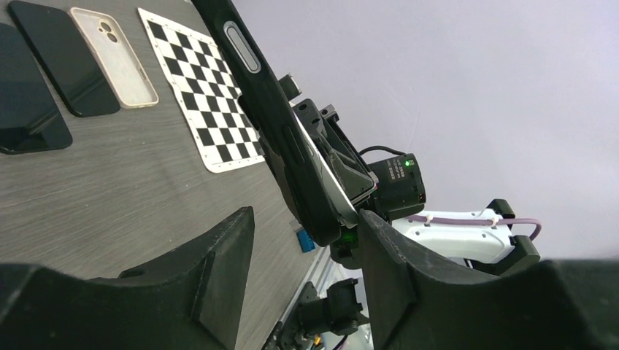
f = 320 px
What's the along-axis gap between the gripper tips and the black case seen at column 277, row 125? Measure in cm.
1.4
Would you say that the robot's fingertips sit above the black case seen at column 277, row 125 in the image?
no
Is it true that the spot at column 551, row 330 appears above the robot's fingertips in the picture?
no
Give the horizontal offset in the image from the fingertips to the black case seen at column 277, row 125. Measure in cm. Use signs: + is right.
-0.9
